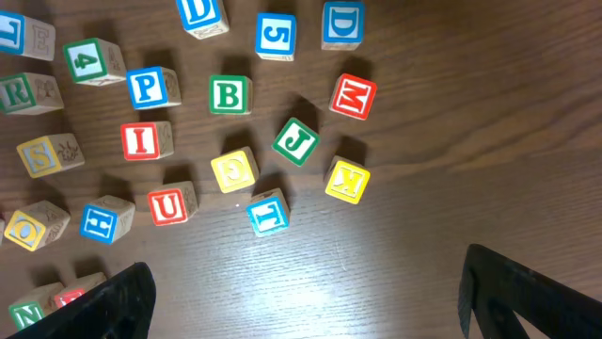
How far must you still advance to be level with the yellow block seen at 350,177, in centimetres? ~15.8 cm
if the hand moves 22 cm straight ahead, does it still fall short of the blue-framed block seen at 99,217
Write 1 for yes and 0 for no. 0
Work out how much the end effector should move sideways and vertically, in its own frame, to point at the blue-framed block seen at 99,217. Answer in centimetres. Left by 17.6 cm and down by 8.0 cm
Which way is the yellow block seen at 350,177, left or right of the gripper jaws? Right
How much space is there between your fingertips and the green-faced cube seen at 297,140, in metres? ~0.167 m
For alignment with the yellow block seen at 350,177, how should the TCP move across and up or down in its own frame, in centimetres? Right by 4.3 cm and down by 4.2 cm
